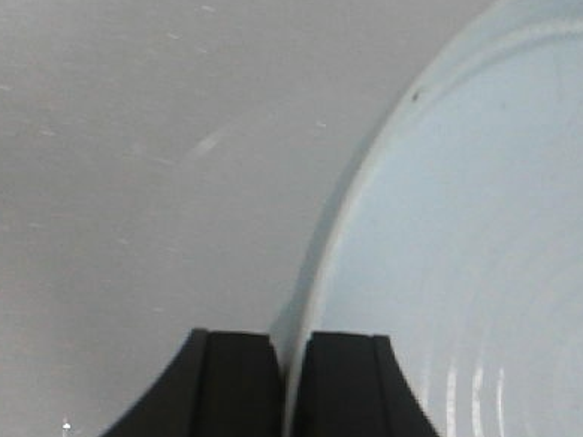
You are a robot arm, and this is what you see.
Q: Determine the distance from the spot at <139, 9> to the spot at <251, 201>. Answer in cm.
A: 5.9 centimeters.
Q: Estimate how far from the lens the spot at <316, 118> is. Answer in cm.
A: 21.1 centimeters.
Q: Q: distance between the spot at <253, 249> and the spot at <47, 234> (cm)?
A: 5.4 centimeters.
